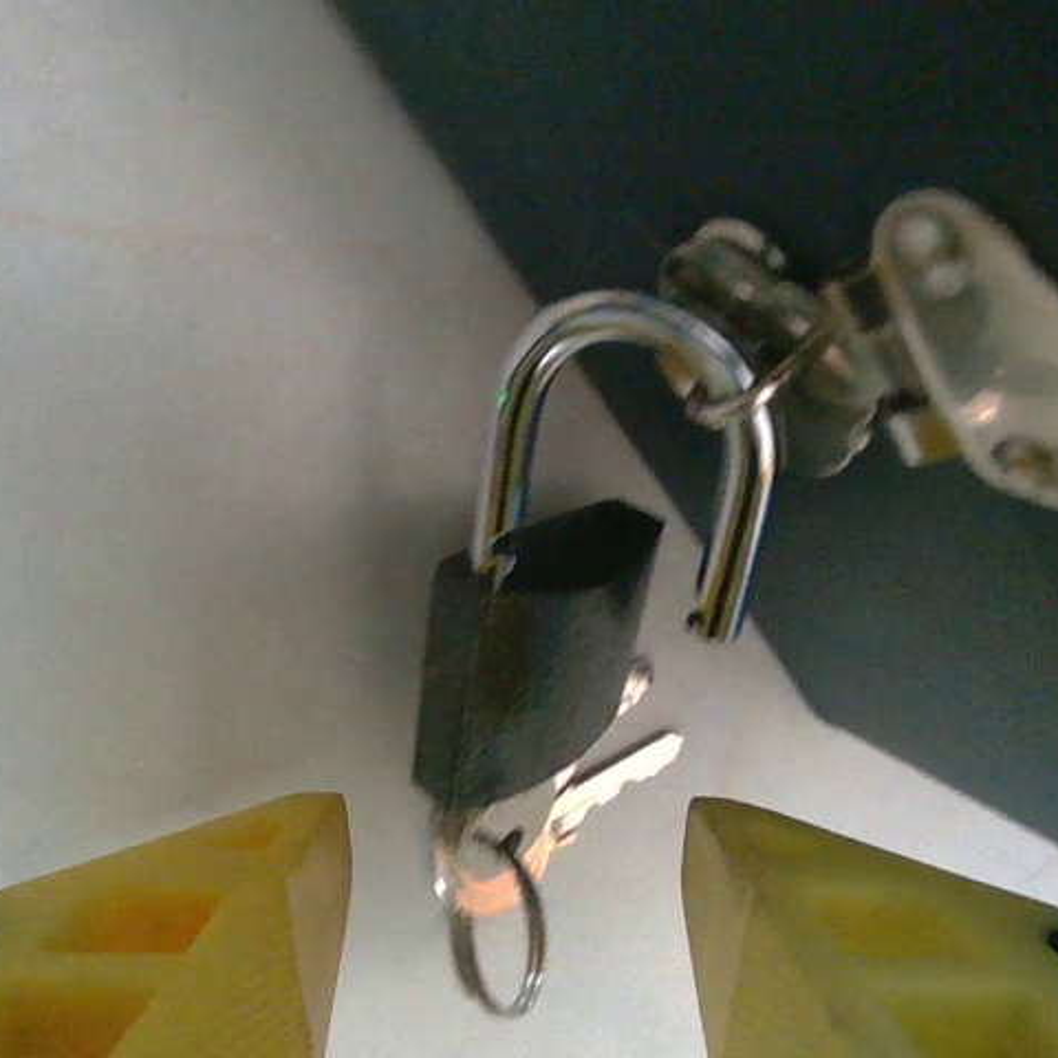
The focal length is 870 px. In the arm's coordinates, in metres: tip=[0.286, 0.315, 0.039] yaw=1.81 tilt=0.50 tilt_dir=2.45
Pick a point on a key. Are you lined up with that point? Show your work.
Key: at (585, 790)
Going straight down, the gripper lands at: (507, 822)
Offset right in the image ≈ 0.019 m
Offset up in the image ≈ -0.009 m, ignoring height (the point only appears above the landing spot because of the viewpoint)
Image right, in the arm's axes = (cos(yaw), sin(yaw)) = (cos(1.81), sin(1.81)) = (-0.237, 0.972)
Image up, in the arm's axes = (-sin(yaw), cos(yaw)) = (-0.972, -0.237)
Move = offset right · image right + offset up · image up = 0.019 · (-0.237, 0.972) + (-0.009) · (-0.972, -0.237) = (0.004, 0.021) m
Goal = tip + move = (0.286, 0.315) + (0.004, 0.021) = (0.290, 0.336) m
Length of the move = √(0.004² + 0.021²) = 0.021 m
Lined up (within 0.02 m)? 0.021 ≥ 0.02, so no
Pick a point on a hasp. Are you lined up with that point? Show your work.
Hasp: at (955, 351)
Going straight down, the gripper lands at: (507, 822)
Offset right in the image ≈ 0.010 m
Offset up in the image ≈ 0.051 m
Image right, in the arm's axes = (cos(yaw), sin(yaw)) = (cos(1.81), sin(1.81)) = (-0.237, 0.972)
Image up, in the arm's axes = (-sin(yaw), cos(yaw)) = (-0.972, -0.237)
Move = offset right · image right + offset up · image up = 0.010 · (-0.237, 0.972) + 0.051 · (-0.972, -0.237) = (-0.052, -0.002) m
Goal = tip + move = (0.286, 0.315) + (-0.052, -0.002) = (0.234, 0.313) m
Length of the move = √((-0.052)² + (-0.002)²) = 0.052 m
Lined up (within 0.02 m)? 0.052 ≥ 0.02, so no
